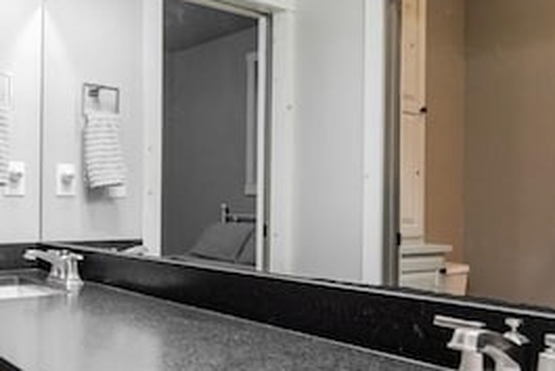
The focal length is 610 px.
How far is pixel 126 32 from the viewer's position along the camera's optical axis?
1887mm

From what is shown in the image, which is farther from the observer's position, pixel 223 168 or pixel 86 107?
pixel 86 107

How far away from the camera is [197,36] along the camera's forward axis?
1.59 meters

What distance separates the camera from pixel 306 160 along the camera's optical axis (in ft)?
4.28

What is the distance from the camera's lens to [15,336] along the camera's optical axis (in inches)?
42.9

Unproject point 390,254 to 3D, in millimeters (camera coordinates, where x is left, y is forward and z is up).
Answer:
(-196, 1172, -128)

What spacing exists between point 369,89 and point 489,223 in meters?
0.33

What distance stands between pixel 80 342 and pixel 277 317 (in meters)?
0.42

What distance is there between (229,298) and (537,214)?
67 cm

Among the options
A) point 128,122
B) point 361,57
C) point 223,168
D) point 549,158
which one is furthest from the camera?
point 128,122

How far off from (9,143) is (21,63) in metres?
0.31

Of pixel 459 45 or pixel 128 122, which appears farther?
pixel 128 122

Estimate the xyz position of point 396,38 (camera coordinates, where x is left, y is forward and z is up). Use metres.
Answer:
(-0.21, 1.18, 0.26)

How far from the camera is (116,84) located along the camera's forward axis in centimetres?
196

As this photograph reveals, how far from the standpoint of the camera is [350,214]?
4.05 feet

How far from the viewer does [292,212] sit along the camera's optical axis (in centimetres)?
133

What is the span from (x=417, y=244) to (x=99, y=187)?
47.6 inches

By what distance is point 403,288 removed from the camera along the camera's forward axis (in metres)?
1.14

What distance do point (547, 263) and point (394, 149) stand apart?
321mm

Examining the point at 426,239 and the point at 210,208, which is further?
the point at 210,208

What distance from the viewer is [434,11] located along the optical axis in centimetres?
114

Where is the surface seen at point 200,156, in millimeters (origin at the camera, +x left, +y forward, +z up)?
(207, 1581, 75)

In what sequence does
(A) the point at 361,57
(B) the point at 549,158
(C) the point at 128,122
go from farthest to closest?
(C) the point at 128,122 > (A) the point at 361,57 > (B) the point at 549,158
